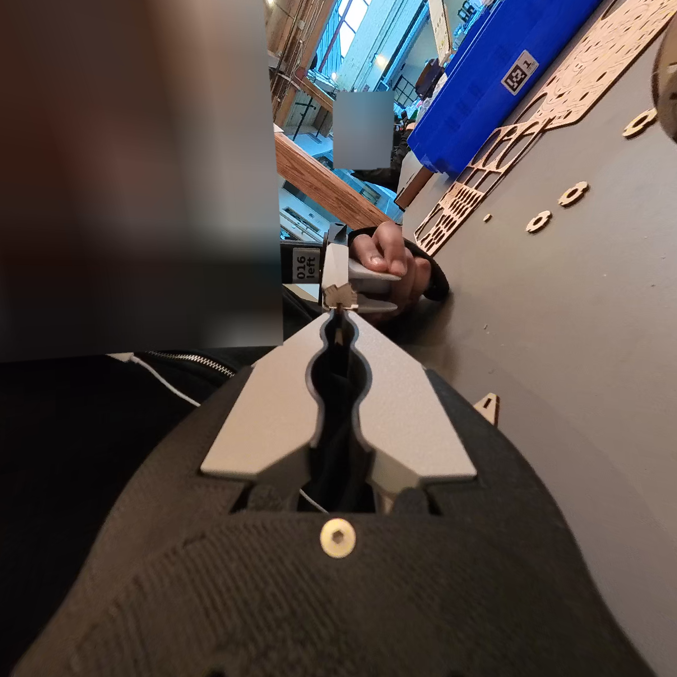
Input: which is nearer, pixel (506, 183) or pixel (488, 133)
Output: Pixel (506, 183)
Input: I'd like the distance from the camera to pixel (325, 420). [m]
Output: About 0.286 metres
Input: Which is further into the scene, pixel (626, 295) or pixel (440, 313)?
Output: Pixel (440, 313)
